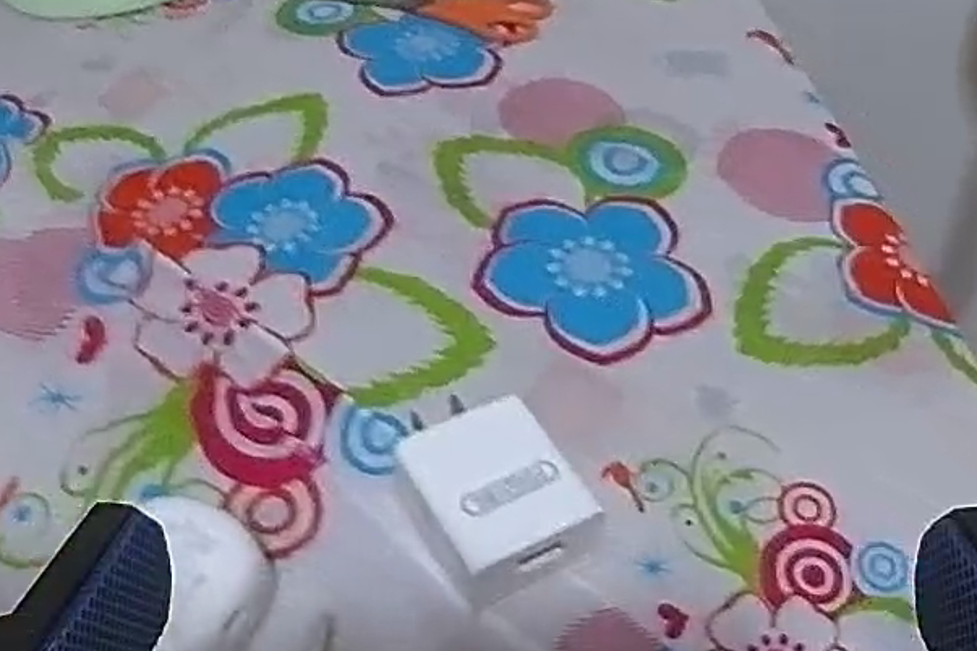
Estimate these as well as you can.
Could you tell me whether the white charger at pixel (507, 510) would fit into a gap 1.7 cm wide?

no

